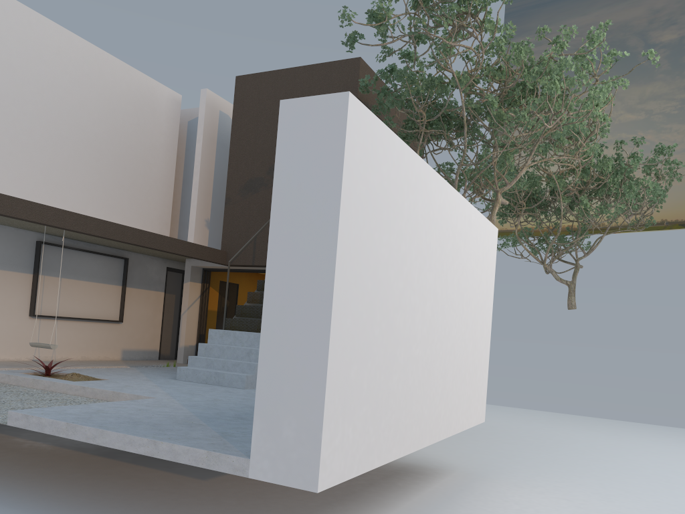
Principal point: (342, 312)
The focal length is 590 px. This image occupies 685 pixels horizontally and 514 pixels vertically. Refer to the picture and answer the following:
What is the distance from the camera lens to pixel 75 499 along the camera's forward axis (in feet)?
16.3

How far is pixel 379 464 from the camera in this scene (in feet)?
13.9

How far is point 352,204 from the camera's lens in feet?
11.9

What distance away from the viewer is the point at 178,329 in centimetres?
1330

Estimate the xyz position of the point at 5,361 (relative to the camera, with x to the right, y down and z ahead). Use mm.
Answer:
(-5427, 787, 9517)

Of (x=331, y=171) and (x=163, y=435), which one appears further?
(x=163, y=435)

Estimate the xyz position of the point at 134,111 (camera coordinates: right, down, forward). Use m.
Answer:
(-4.15, -4.02, 11.79)

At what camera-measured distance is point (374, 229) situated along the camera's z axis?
393cm

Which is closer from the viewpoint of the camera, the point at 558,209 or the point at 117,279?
the point at 117,279

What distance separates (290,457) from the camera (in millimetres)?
3505

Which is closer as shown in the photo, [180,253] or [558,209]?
[180,253]

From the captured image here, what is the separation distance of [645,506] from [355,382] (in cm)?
429

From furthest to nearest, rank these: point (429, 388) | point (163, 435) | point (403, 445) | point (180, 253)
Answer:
1. point (180, 253)
2. point (429, 388)
3. point (403, 445)
4. point (163, 435)

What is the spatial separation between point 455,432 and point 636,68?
17.9 m

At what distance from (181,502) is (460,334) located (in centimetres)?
307

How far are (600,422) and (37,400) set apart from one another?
11.9m

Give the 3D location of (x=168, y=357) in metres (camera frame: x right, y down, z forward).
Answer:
(-3.85, 0.98, 13.10)

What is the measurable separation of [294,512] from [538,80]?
673cm

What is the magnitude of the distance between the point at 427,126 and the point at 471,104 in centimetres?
128

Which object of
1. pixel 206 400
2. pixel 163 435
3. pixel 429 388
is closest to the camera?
pixel 163 435

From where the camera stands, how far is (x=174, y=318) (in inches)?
519

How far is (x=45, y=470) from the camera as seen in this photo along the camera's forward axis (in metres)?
5.80

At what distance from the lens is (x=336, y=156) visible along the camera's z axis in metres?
3.50
